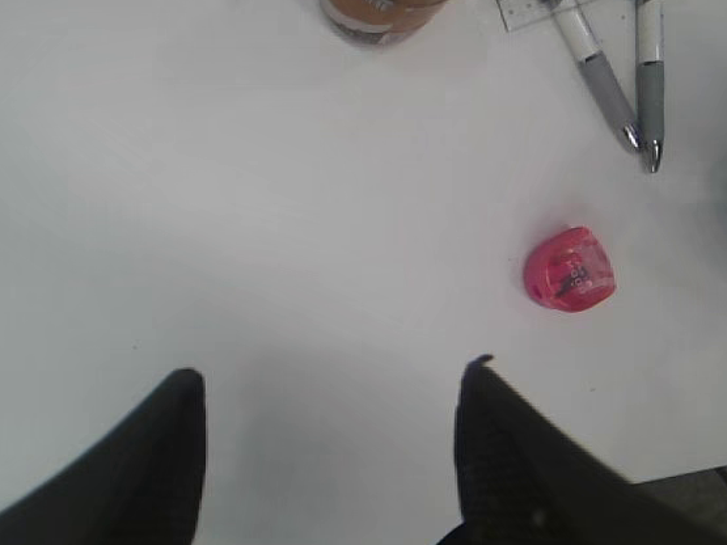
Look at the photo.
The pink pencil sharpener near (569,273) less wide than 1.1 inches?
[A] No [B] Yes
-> A
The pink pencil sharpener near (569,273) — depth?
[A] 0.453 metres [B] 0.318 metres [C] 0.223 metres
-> B
